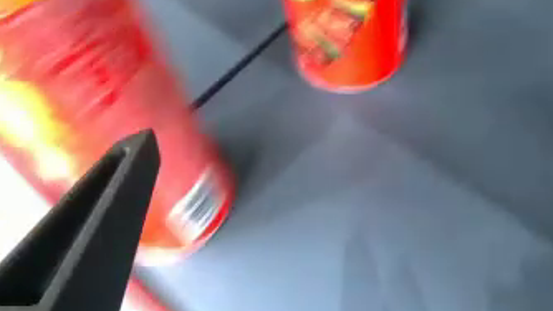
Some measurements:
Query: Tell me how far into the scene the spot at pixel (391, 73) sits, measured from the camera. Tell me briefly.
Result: 30.8 centimetres or so.
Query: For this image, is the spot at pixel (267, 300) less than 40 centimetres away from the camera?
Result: yes
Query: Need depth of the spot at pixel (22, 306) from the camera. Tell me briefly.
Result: That's 8.0 centimetres.
